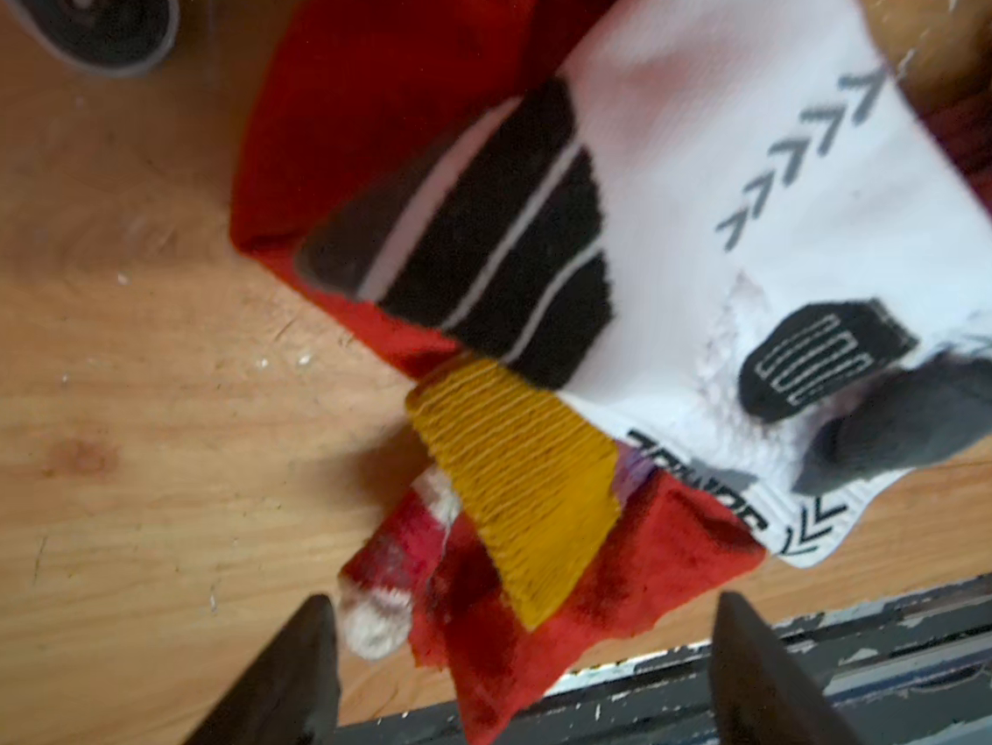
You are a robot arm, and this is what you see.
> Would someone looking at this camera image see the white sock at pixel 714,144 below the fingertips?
No
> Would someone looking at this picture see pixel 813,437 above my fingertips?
Yes
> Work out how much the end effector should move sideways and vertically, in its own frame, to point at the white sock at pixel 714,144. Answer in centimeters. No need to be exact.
4 cm to the right / 6 cm up
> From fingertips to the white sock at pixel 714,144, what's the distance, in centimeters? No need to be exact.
9 cm
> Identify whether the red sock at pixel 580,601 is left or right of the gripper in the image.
Right
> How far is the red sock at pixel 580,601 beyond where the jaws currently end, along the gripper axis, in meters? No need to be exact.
0.05 m
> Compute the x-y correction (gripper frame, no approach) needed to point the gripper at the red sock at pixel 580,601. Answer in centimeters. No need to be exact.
2 cm to the right / 6 cm down
